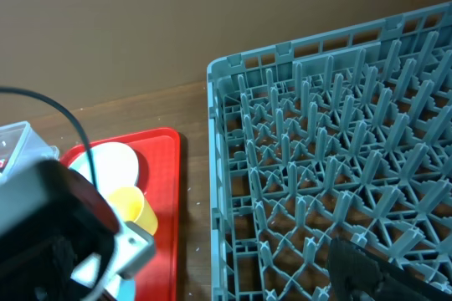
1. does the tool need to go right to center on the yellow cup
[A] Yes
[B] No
[B] No
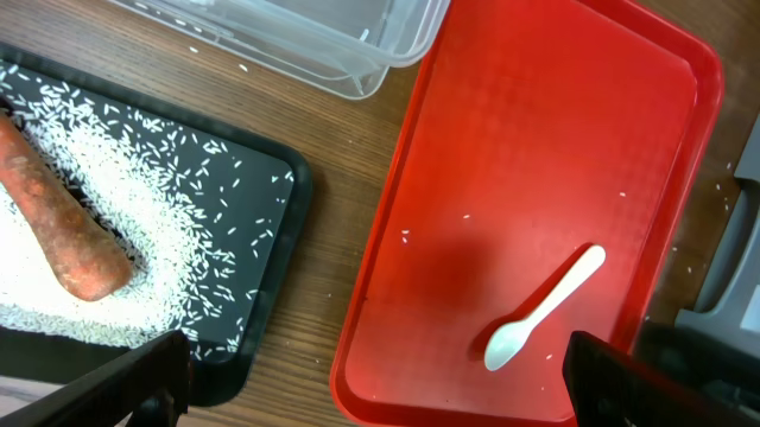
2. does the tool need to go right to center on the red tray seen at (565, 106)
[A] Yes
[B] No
[A] Yes
